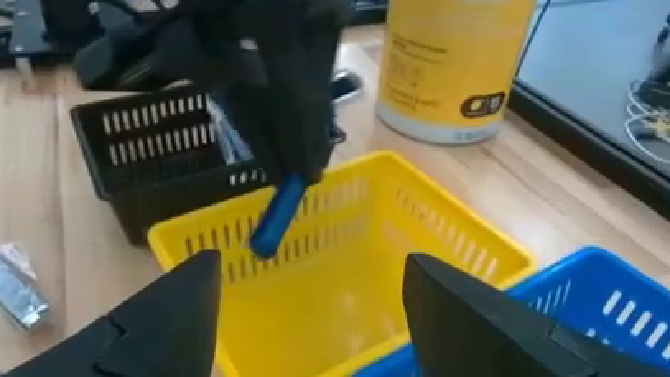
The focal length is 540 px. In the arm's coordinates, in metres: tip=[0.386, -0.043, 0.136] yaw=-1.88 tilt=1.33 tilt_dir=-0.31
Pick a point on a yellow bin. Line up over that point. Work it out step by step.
Yellow bin: pixel (325, 275)
Going straight down, the gripper lands: below the image
Gap right in the image ≈ 0.020 m
Gap up in the image ≈ 0.145 m
Image right, in the arm's axes = (cos(yaw), sin(yaw)) = (cos(-1.88), sin(-1.88)) = (-0.304, -0.953)
Image up, in the arm's axes = (-sin(yaw), cos(yaw)) = (0.953, -0.304)
Move = gap right × image right + gap up × image up = 0.020 × (-0.304, -0.953) + 0.145 × (0.953, -0.304) = (0.132, -0.063) m
New position = tip + move = (0.386, -0.043) + (0.132, -0.063) = (0.518, -0.106) m
Distance to move = √(0.132² + (-0.063)²) = 0.146 m
Already lined up (within 0.02 m)? 0.146 ≥ 0.02, so no
